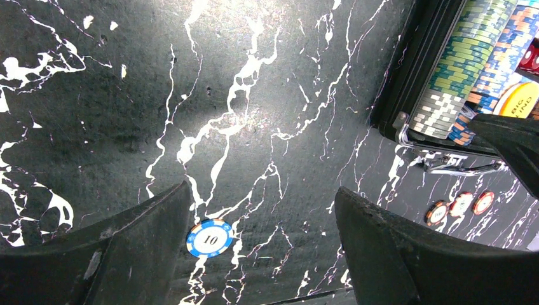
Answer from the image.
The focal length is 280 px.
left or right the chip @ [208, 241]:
Left
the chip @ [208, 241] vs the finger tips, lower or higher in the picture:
Lower
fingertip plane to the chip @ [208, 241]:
11mm
